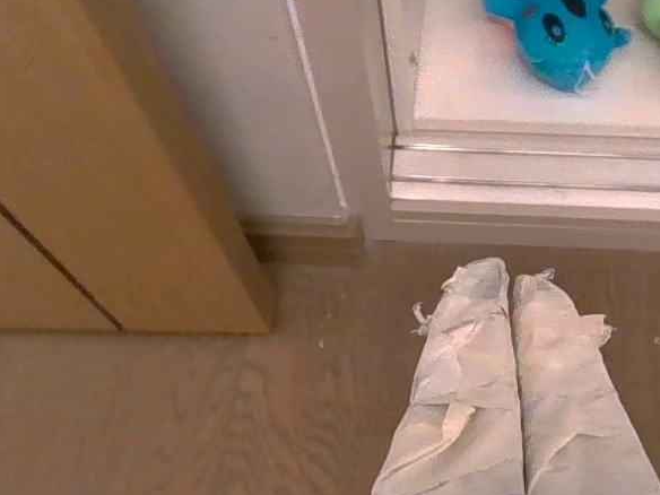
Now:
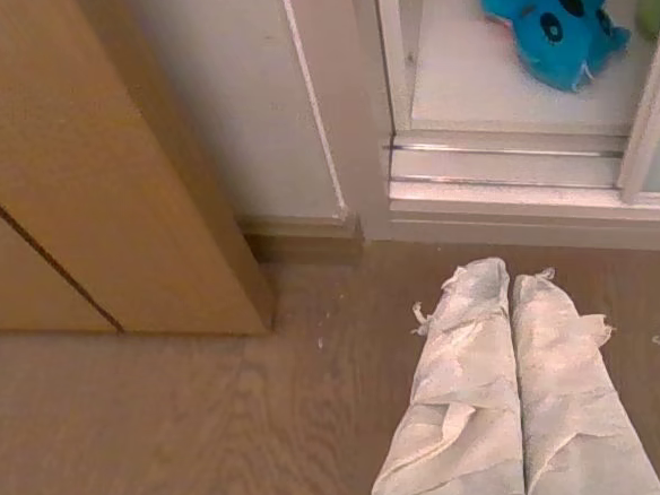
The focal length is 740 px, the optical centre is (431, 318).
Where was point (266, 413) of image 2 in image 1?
[266, 412]
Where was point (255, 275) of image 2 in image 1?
[257, 274]
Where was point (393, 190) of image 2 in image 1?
[395, 190]
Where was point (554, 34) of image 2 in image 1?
[556, 34]
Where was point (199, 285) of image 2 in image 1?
[200, 284]
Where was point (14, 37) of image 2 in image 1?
[16, 35]
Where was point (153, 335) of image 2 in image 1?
[153, 334]
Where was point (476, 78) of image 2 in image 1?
[478, 78]
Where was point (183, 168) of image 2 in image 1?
[185, 167]
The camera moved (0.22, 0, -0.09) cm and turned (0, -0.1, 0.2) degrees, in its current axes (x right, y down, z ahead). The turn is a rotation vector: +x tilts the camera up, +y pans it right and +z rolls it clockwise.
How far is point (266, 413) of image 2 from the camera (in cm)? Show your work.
In image 1: (266, 412)
Lens distortion: small
With the camera's turn undone = (266, 412) rotated by (0, 0.1, -0.2) degrees = (268, 413)
Parallax in x = 268 - 266 = 2 px, too small to triangulate
Depth by eye ≈ 76.9 cm
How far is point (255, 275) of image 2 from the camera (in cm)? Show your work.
In image 1: (257, 274)
Lens distortion: small
With the camera's turn undone = (257, 274) rotated by (0, 0.1, -0.2) degrees = (258, 275)
Parallax in x = 258 - 255 = 3 px, too small to triangulate
Depth by eye ≈ 73.1 cm
